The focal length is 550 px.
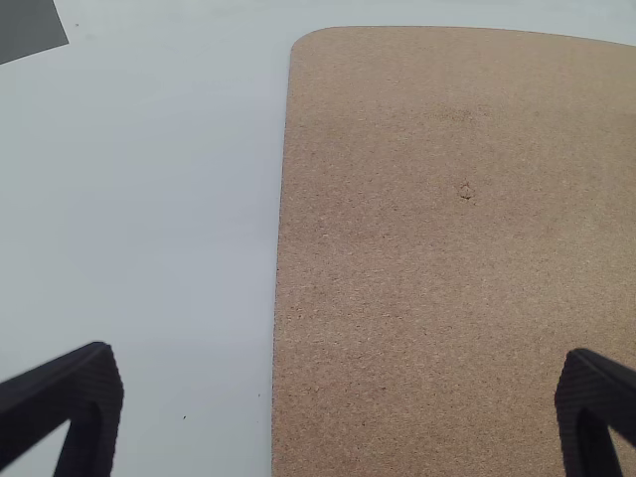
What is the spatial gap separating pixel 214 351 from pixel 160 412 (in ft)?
0.16

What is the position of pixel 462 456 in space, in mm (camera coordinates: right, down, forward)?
(63, 109, 264)

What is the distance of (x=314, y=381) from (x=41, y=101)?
36.9 centimetres

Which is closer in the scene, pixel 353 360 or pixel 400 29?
pixel 353 360

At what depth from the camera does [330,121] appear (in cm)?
38.7

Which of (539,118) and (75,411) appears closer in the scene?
(75,411)

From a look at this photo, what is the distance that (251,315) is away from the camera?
312 mm

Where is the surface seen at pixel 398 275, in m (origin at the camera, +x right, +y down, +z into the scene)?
(0.033, 0.016, 0.320)

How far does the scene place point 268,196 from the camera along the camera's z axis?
356mm

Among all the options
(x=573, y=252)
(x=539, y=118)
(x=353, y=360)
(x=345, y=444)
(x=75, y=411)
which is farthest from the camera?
(x=539, y=118)

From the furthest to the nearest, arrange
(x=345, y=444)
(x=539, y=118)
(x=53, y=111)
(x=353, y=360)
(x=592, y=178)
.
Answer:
(x=53, y=111) > (x=539, y=118) > (x=592, y=178) > (x=353, y=360) > (x=345, y=444)

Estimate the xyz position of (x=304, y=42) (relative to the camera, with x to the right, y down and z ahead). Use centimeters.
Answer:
(-3.3, -17.7, 44.0)

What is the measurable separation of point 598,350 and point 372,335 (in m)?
0.14

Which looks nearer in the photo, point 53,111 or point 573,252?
point 573,252

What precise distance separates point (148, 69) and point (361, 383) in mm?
328

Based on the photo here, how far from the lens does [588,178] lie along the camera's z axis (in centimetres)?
35.5

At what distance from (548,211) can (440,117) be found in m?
0.11

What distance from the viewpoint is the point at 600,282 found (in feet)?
1.03

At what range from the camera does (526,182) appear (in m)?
0.35

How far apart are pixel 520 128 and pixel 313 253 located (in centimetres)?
18.2

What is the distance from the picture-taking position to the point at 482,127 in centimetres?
38.1

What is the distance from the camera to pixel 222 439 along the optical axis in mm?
274

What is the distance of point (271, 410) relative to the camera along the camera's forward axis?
0.927 feet
